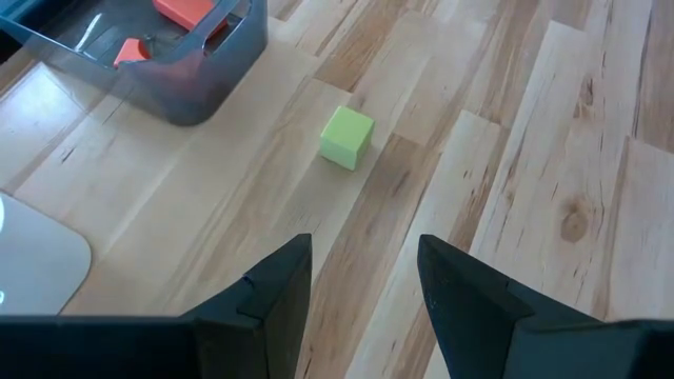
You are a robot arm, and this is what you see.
If I want the fingers aimed exactly at the light green cube at (348, 133), how do I shift them without going forward (centimetres)? Format: JSON Positive means left and down.
Answer: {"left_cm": 0.5, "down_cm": -1.3}
